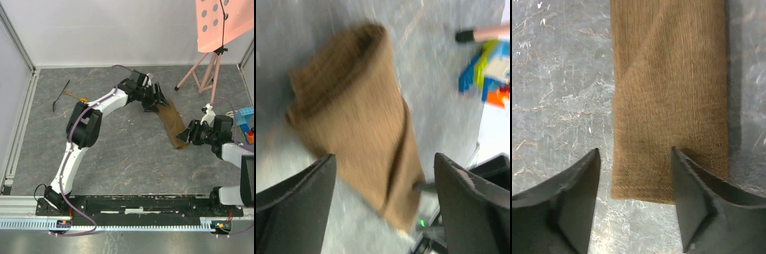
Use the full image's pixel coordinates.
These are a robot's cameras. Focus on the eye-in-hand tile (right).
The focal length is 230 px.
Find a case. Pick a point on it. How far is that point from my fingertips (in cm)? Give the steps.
Where the fingertips would meet: at (635, 153), depth ≈ 15.0 cm
Case: at (668, 79), depth ≈ 14.6 cm
Ahead = object depth − fingertip depth = 14.6 − 15.0 = -0.4 cm
Right of the fingertips ≈ 2.1 cm
Down from the fingertips ≈ -4.7 cm
Straight-line distance = √(ahead² + right² + down²) = √((-0.4)² + 2.1² + (-4.7)²) = 5.2 cm
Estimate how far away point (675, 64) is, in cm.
14.3
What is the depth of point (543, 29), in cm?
28.3
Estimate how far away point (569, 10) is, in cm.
24.9
